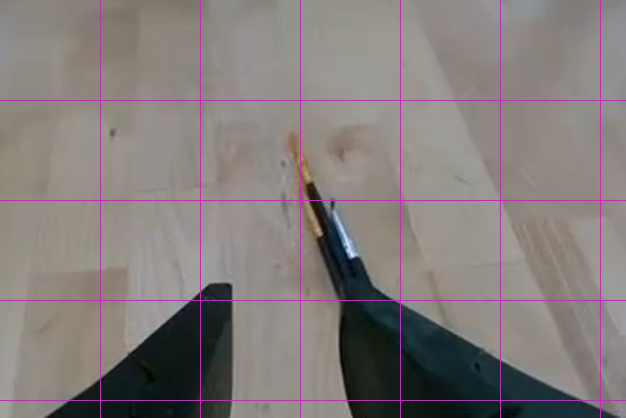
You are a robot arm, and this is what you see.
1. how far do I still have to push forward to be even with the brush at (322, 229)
0.167 m more.
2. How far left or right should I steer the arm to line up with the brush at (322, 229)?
Estimate: 0.035 m right.
